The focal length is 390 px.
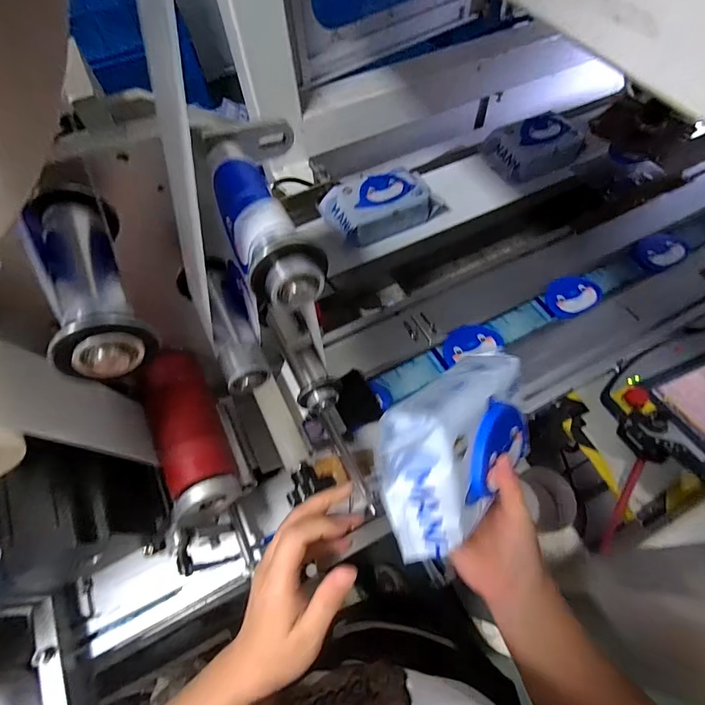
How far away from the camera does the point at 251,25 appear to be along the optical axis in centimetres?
72.3

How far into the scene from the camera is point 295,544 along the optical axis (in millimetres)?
267

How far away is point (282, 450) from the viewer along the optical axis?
0.391 metres

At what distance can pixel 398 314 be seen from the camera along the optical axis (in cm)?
63.5

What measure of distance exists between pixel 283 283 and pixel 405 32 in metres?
1.042

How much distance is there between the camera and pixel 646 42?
6.44 inches

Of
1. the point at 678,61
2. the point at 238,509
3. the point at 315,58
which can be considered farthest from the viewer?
the point at 315,58

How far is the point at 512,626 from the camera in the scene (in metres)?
0.303

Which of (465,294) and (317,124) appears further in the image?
(317,124)

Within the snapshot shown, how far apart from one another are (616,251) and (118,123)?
0.737 meters

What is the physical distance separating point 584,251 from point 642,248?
0.089m

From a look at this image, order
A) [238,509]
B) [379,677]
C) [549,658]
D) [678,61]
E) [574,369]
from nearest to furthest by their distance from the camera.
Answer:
[678,61]
[379,677]
[549,658]
[238,509]
[574,369]

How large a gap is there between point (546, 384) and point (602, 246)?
30.3 centimetres

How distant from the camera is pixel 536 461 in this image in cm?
97.2

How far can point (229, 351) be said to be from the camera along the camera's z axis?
0.874 feet

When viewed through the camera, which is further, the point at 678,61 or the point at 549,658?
the point at 549,658

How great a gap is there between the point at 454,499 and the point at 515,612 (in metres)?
0.117

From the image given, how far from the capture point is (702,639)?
262 mm

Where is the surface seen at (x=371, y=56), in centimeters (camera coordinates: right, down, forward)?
(4.9, -69.7, 96.9)

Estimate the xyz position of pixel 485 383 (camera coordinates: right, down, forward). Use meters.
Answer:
(0.116, 0.028, 0.334)

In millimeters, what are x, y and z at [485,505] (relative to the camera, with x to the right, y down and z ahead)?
(110, 127, 315)

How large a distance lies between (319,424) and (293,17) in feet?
2.720

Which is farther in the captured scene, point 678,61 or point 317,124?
point 317,124
